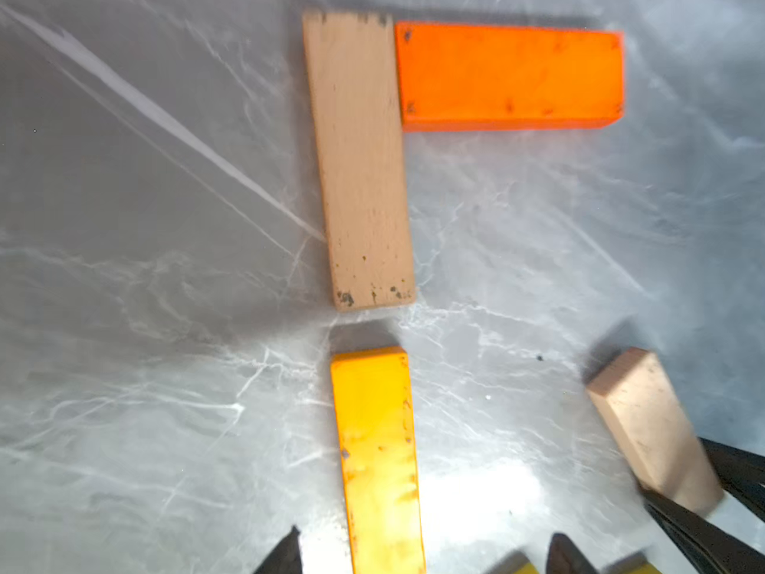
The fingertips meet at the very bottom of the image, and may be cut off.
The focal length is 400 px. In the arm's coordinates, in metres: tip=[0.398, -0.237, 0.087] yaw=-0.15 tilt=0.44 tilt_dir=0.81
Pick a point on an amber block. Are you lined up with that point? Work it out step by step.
Amber block: at (376, 469)
Where the gripper would land: (389, 459)
Error right in the image ~ -0.005 m
Error up in the image ~ -0.003 m
Image right, in the arm's axes = (cos(yaw), sin(yaw)) = (cos(-0.15), sin(-0.15)) = (0.989, -0.149)
Image up, in the arm's axes = (-sin(yaw), cos(yaw)) = (0.149, 0.989)
Move = error right * image right + error up * image up = -0.005 * (0.989, -0.149) + (-0.003) * (0.149, 0.989) = (-0.005, -0.002) m
New position = tip + move = (0.398, -0.237) + (-0.005, -0.002) = (0.393, -0.239) m
Length of the move = sqrt((-0.005)**2 + (-0.002)**2) = 0.005 m
Lined up (within 0.02 m)? 0.005 < 0.02, so yes
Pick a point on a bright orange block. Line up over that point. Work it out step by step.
Bright orange block: at (509, 77)
Where the gripper would land: (389, 459)
Error right in the image ~ 0.044 m
Error up in the image ~ 0.130 m
Image right, in the arm's axes = (cos(yaw), sin(yaw)) = (cos(-0.15), sin(-0.15)) = (0.989, -0.149)
Image up, in the arm's axes = (-sin(yaw), cos(yaw)) = (0.149, 0.989)
Move = error right * image right + error up * image up = 0.044 * (0.989, -0.149) + 0.130 * (0.149, 0.989) = (0.063, 0.122) m
New position = tip + move = (0.398, -0.237) + (0.063, 0.122) = (0.461, -0.115) m
Length of the move = sqrt(0.063**2 + 0.122**2) = 0.137 m
Already lined up (within 0.02 m)? 0.137 >= 0.02, so no
